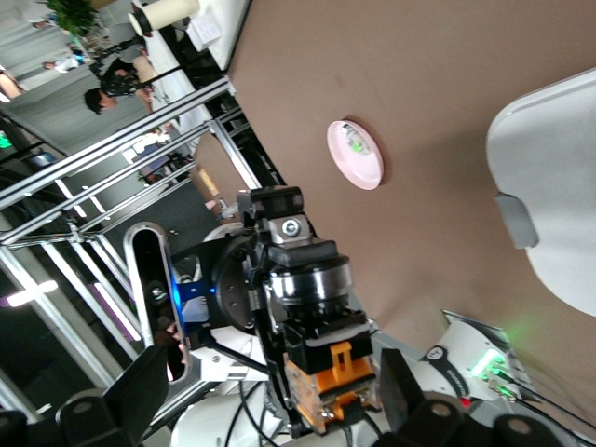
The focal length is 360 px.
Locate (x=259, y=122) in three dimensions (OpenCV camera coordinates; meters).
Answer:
(-0.153, -0.380, 1.332)

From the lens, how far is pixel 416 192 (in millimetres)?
768

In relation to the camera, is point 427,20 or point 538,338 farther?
point 538,338

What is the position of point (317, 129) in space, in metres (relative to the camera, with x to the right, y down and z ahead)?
(0.045, -0.260, 0.984)

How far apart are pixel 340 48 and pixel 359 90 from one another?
0.294 feet

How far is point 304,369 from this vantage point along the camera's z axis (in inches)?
5.45

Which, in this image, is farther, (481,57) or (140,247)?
(481,57)

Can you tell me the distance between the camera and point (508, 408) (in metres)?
0.918

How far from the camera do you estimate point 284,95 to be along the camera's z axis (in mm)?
1031

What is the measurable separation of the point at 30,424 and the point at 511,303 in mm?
791

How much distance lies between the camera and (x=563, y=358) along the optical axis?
0.678 metres

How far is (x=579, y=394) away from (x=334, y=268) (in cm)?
83.1

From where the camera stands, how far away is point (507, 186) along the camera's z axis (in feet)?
1.185

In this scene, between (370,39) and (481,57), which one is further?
(370,39)

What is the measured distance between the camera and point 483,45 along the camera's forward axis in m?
0.467

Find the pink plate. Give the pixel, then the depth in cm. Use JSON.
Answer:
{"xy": [356, 155], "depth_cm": 86.1}

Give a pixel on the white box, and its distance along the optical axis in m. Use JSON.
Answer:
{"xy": [548, 186], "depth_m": 0.325}

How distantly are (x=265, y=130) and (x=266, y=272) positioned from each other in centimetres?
119.1

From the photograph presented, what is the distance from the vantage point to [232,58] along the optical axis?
1220mm
